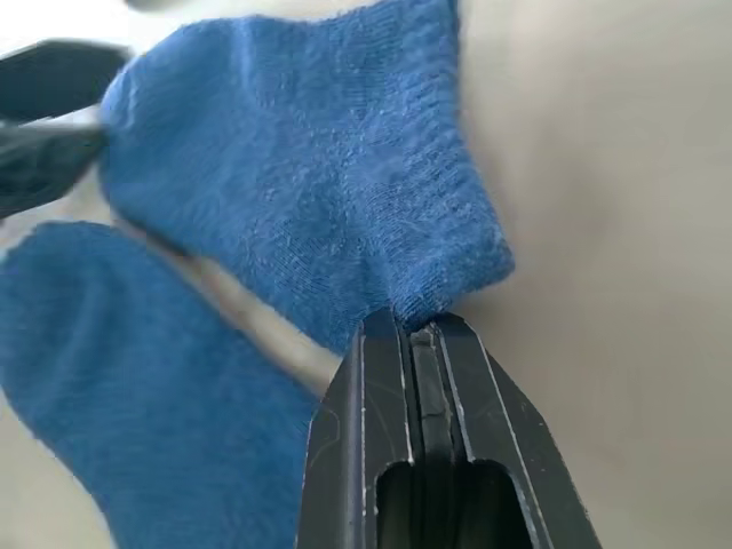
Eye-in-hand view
Between the point at <711, 438> and the point at <76, 367>, which is at greater depth?
point at <76, 367>
I'm trying to tell which is farther from the camera, the point at <28, 177> or the point at <610, 370>.
point at <28, 177>
Distance of the point at <240, 508> from the lens (centimeters)? Number only.
10.9
Let me know whether the point at <267, 37> is farther from the camera than 30cm.
No
